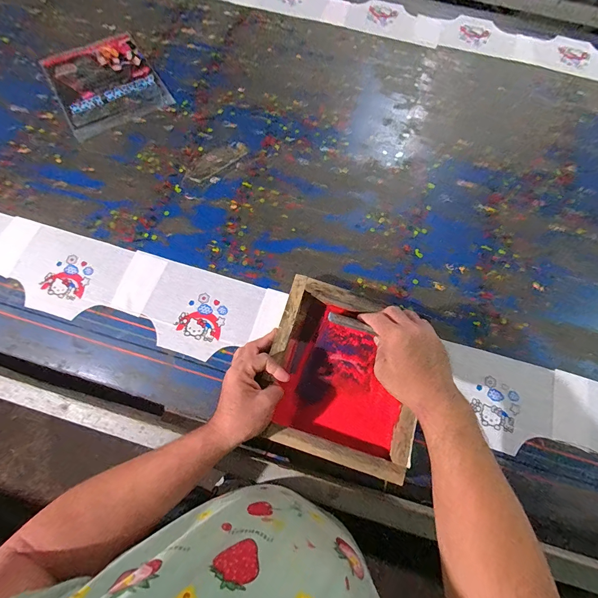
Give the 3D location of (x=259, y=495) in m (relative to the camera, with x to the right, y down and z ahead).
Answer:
(-0.052, 0.259, 0.420)

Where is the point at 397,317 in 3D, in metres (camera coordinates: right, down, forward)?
(0.134, 0.025, 0.430)

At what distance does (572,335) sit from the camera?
56.3 cm

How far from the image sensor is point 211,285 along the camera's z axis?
57.4cm

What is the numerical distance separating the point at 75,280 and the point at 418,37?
3.209ft

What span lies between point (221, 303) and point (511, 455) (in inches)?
20.81

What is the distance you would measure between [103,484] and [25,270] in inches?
16.48

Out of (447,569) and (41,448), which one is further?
(41,448)

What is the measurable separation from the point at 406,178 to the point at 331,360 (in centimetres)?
41.5

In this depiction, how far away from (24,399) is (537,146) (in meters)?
1.114

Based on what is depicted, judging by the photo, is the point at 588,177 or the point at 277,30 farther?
the point at 277,30

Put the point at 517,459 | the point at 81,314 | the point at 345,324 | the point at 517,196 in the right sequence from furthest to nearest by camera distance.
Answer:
the point at 517,196 → the point at 81,314 → the point at 517,459 → the point at 345,324

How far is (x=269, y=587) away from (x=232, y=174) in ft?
2.127

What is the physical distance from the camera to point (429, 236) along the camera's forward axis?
621 millimetres

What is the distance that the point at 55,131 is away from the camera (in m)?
0.681

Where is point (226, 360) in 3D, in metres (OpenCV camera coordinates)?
(-0.120, 0.102, 0.528)

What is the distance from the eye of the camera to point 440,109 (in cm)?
73.6

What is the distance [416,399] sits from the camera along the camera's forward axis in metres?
0.372

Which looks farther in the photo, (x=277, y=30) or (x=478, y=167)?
(x=277, y=30)

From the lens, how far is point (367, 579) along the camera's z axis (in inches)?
14.50

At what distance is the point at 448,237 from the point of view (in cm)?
62.1

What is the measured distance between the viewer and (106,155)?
65.8cm

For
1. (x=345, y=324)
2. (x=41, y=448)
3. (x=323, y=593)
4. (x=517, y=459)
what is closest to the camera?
(x=323, y=593)
